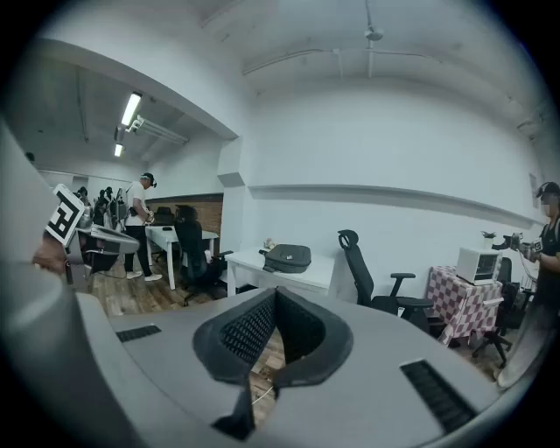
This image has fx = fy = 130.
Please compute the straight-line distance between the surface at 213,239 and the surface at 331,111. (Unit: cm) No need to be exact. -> Just about 245 cm.
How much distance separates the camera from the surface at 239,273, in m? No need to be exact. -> The surface at 239,273 sits about 1.67 m away.
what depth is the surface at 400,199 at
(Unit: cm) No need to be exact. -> The depth is 108 cm.
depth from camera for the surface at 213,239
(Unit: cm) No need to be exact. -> I'd say 204 cm.
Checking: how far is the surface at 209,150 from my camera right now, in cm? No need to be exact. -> It's about 211 cm away.
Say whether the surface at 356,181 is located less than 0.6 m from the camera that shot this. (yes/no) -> no
